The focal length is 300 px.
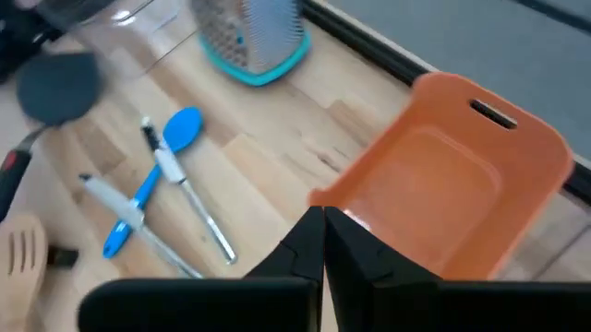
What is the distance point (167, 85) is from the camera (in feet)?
1.407

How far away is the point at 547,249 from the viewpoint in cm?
29.0

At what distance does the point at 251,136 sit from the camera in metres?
0.379

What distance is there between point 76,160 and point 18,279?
151 millimetres

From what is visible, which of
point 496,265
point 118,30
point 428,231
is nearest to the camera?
point 496,265

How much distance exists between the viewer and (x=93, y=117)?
422 millimetres

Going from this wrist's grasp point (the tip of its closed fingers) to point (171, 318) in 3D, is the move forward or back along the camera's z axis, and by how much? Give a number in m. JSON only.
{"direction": "back", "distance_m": 0.074}

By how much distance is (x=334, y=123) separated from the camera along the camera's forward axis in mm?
373

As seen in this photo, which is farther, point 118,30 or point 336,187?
point 118,30

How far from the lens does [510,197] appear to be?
0.928 ft

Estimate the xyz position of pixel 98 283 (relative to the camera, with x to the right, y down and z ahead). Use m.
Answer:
(-0.218, 0.128, 0.328)

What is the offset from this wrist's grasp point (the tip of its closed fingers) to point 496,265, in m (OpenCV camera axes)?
(0.135, 0.053, 0.108)

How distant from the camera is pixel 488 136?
0.303 m

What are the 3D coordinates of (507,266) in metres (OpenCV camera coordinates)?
(0.204, 0.096, 0.289)

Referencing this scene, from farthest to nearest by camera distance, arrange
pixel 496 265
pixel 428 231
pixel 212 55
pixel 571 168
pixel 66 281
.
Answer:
pixel 212 55, pixel 66 281, pixel 428 231, pixel 571 168, pixel 496 265

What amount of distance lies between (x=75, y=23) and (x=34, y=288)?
0.428 m

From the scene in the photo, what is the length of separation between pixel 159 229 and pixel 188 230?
36mm

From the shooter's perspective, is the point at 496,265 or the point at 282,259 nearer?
the point at 282,259

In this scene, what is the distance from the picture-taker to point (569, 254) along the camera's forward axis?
0.287 metres

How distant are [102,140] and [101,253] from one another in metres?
0.154

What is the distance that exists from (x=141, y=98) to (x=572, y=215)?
533 millimetres

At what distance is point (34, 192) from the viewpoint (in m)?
0.383

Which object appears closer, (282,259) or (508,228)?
(282,259)

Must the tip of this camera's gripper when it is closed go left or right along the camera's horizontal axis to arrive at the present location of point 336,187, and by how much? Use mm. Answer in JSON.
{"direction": "right", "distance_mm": 28}

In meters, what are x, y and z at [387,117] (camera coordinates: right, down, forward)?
(0.111, -0.061, 0.367)

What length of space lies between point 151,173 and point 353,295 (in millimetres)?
349

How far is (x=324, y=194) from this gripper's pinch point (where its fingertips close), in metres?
0.168
